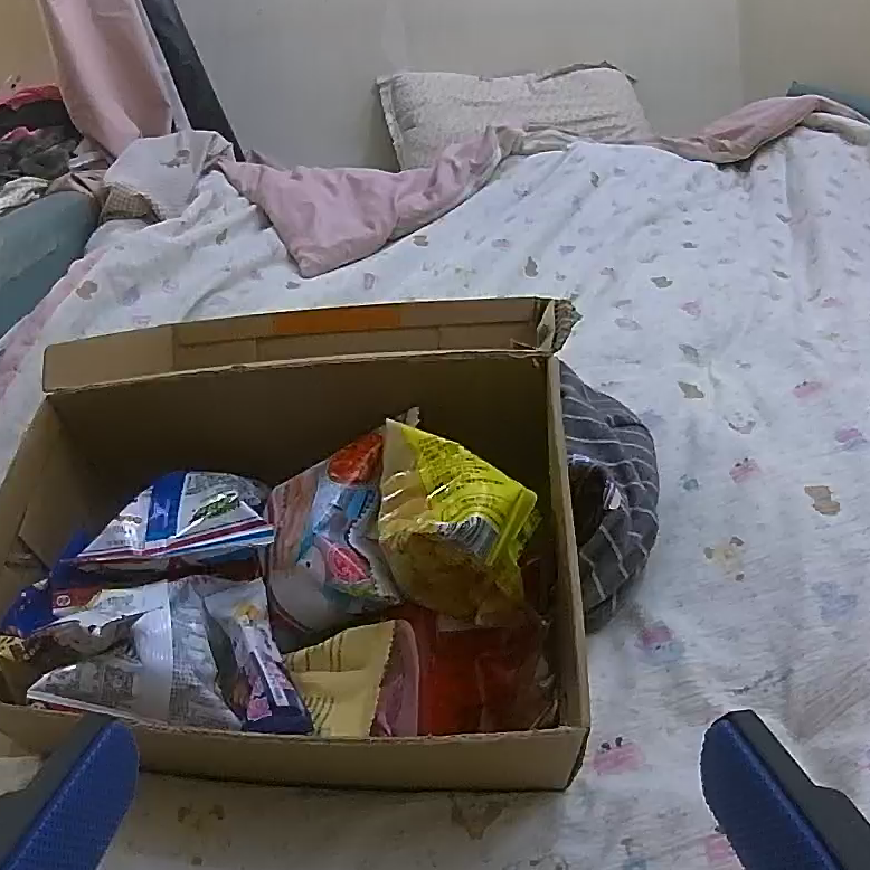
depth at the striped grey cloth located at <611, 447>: 38.8 cm.
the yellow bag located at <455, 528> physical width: 6.3 cm.
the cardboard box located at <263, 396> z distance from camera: 34.4 cm.
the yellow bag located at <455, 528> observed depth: 25.0 cm.
